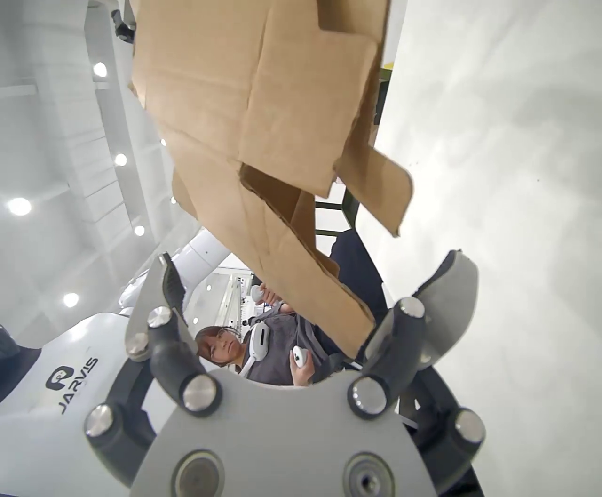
**Which is nearer to the camera, would you say: the spot at pixel column 51, row 255 or the spot at pixel column 103, row 373?**
spot at pixel column 103, row 373

**Which is nearer to the camera, would you say: the spot at pixel column 428, row 122 or the spot at pixel column 102, row 76?**
spot at pixel column 428, row 122

**Which is nearer to the camera, would you say: the spot at pixel column 97, row 98 or the spot at pixel column 394, row 107?**
spot at pixel column 394, row 107

**Is the spot at pixel column 402, row 93 less than 31 inches out from the lens? (yes/no)**
Yes.

**I'd like to know the distance between the spot at pixel column 402, row 93 and the spot at pixel column 103, row 373. Use inches. Just the number.**
27.8

